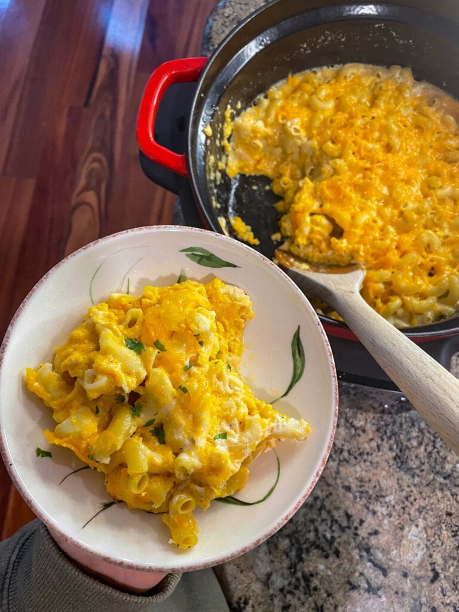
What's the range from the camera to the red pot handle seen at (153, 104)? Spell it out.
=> twenty-six inches
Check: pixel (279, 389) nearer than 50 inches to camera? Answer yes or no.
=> yes
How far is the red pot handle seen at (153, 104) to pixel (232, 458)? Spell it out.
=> thirteen inches
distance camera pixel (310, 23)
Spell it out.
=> twenty-nine inches
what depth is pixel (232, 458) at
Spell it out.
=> twenty inches
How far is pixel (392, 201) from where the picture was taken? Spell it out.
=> twenty-eight inches
